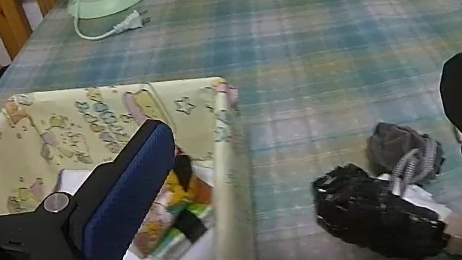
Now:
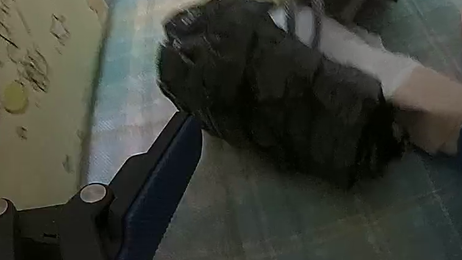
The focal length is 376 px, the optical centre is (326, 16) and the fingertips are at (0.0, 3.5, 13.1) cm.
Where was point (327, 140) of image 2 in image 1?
[408, 248]
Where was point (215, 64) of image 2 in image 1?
[358, 210]
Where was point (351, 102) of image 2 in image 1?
[425, 229]
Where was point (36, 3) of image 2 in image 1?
[242, 175]
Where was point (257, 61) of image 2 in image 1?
[383, 210]
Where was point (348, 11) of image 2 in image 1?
[413, 182]
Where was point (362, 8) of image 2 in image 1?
[422, 178]
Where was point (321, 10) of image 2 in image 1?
[407, 181]
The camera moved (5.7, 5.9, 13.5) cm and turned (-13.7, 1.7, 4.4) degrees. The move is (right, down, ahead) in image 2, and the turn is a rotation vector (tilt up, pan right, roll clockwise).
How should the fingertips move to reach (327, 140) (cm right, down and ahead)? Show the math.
In image 1: (408, 248)
Lens distortion: too large to triangulate
Depth ≈ 11.3 cm
Right of the camera ≈ 0.0 cm
Down from the camera ≈ 3.9 cm
From the fingertips = (right, down, depth) − fingertips = (0.0, 3.9, 11.3) − (0.0, 3.5, 13.1) = (0.0, 0.4, -1.8) cm
Between the fingers? yes
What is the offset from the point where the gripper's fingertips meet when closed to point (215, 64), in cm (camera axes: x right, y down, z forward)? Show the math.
In image 1: (358, 210)
Lens distortion: too large to triangulate
Depth ≈ 12.2 cm
Right of the camera ≈ -3.8 cm
Down from the camera ≈ 1.6 cm
From the fingertips = (right, down, depth) − fingertips = (-3.8, 1.6, 12.2) − (0.0, 3.5, 13.1) = (-3.8, -1.9, -0.9) cm
Between the fingers? no
